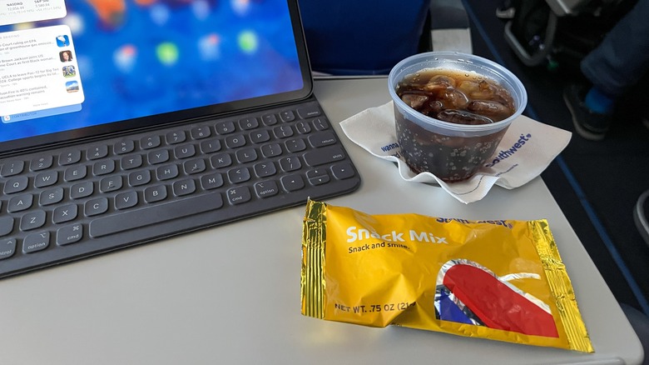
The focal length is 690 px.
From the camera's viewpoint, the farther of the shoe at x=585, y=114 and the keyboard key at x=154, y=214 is the shoe.
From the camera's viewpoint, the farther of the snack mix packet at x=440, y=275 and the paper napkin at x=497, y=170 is the paper napkin.
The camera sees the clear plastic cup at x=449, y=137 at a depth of 43.1 centimeters.
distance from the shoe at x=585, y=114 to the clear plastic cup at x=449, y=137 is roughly 75.0 centimeters
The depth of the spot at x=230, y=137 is 47.4 centimeters.
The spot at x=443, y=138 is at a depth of 43.3 centimeters.
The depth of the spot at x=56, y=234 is 40.4 centimeters.
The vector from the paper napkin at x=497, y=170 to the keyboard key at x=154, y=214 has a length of 22.6 centimeters.
